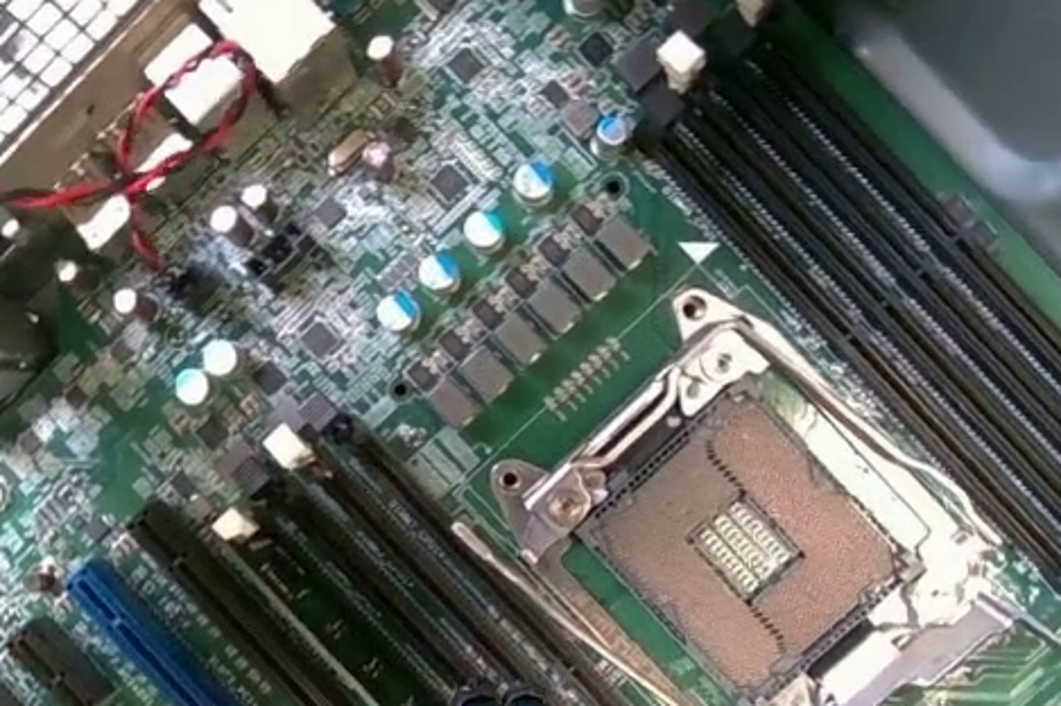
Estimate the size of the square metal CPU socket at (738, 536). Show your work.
Real size ≈ 5.8 cm
Edge pixels: (656, 454), (840, 638)
Size in pixels = √((840 - 656)² + (638 - 454)²) = 260 px
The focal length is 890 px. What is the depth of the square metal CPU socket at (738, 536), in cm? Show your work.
Depth = focal length × real size / size in pixels = 890 × 5.8 / 260 = 19.9 cm
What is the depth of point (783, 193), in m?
0.193
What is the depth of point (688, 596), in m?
0.201
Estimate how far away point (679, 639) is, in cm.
20.3
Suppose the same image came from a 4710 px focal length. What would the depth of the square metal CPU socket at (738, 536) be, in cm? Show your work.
Depth = focal length × real size / size in pixels = 4710 × 5.8 / 260 = 105.1 cm
